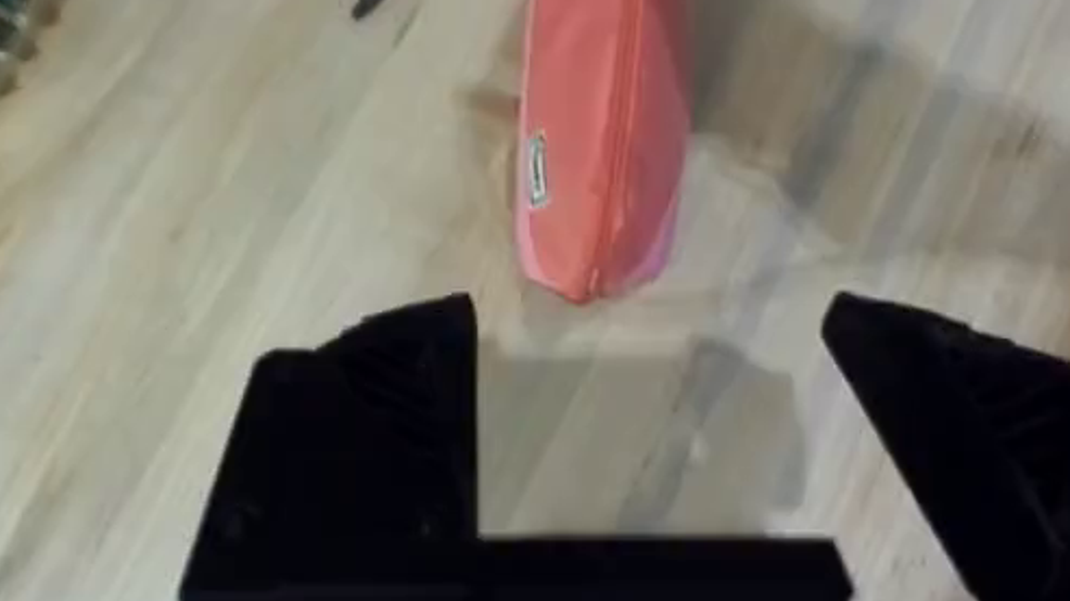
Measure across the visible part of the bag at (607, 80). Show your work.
Real span: about 8.2 cm
Edge pixels: (526, 75), (686, 85)
Span in the image = sqrt((686 - 526)^2 + (85 - 75)^2) = 160 px
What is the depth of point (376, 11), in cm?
46.7
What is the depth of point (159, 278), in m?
0.441
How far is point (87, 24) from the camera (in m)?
0.480
